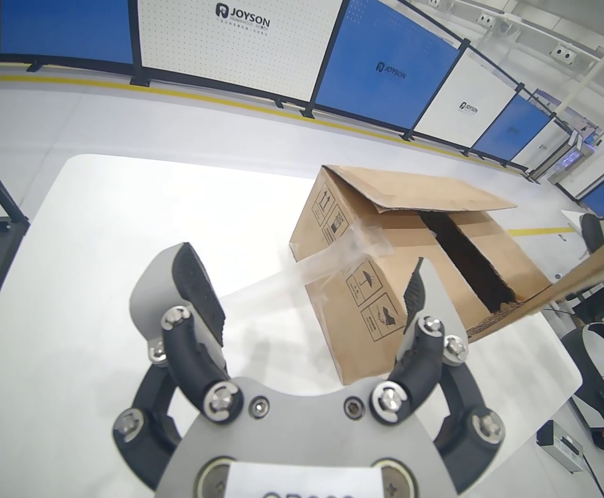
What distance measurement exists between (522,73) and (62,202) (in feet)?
19.211

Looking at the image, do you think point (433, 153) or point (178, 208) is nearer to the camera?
point (178, 208)

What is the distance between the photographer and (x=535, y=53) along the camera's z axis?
10.435ft

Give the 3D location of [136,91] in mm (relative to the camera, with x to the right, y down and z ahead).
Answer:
(-1331, -1222, 1642)

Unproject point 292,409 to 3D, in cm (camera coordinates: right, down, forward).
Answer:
(-0.4, 4.4, 6.0)

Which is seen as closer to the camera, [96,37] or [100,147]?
[100,147]

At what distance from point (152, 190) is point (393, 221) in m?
0.390

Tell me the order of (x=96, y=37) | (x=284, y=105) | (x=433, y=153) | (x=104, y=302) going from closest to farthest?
(x=104, y=302), (x=96, y=37), (x=284, y=105), (x=433, y=153)

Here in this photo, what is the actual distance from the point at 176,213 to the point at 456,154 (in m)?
4.000

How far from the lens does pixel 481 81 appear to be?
2507 millimetres

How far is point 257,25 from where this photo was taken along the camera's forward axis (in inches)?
65.39

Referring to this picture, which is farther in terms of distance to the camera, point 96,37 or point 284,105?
point 284,105

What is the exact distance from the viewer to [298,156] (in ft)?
5.980

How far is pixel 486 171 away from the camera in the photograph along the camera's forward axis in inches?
131.22

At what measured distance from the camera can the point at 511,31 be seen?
9.490ft

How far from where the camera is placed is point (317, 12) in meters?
1.686

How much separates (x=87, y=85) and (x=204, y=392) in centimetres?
247.4

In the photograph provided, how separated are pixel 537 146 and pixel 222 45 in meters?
5.224

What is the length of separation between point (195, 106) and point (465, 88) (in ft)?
9.827

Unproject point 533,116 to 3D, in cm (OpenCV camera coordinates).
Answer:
(344.4, -202.8, 311.4)

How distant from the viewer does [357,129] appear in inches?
100.96

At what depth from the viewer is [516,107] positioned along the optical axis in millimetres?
2918

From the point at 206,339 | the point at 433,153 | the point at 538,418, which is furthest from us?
the point at 433,153
